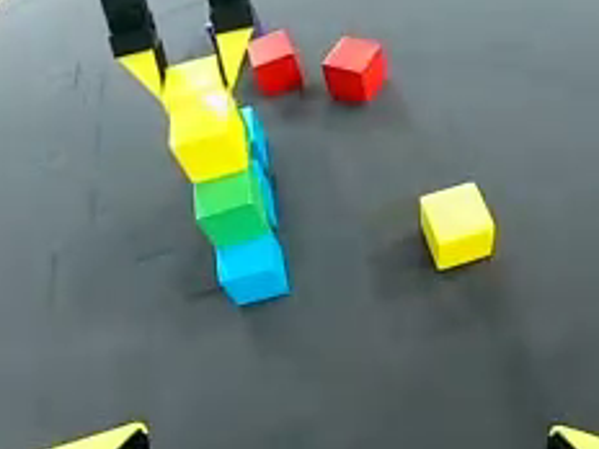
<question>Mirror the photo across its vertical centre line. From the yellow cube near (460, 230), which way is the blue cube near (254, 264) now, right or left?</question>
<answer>Right.</answer>
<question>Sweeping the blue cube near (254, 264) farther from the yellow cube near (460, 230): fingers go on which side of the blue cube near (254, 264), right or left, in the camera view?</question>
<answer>Right.</answer>
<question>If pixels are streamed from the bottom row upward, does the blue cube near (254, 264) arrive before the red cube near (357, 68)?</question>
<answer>Yes.</answer>
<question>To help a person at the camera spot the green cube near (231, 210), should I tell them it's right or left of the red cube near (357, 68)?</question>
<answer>Left.</answer>
